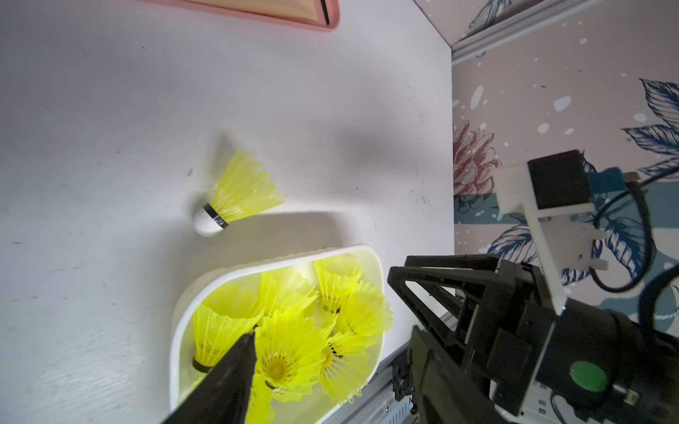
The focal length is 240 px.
- I need to know which is nearer the camera, point x=433, y=205 or point x=105, y=158.
[A] point x=105, y=158 [B] point x=433, y=205
- A
- With point x=168, y=205 as zero, what's the depth of point x=357, y=370?
[A] 8.3 centimeters [B] 4.5 centimeters
- A
- Which is the closer of the two, point x=451, y=52 or point x=253, y=390?
[A] point x=253, y=390 [B] point x=451, y=52
- A
- Does point x=364, y=48 lie beyond 50 centimeters of the camera?
[A] Yes [B] No
- B
- What is the direct line distance between point x=253, y=390 and point x=357, y=370?
[A] 28.1 centimeters [B] 14.0 centimeters
- B
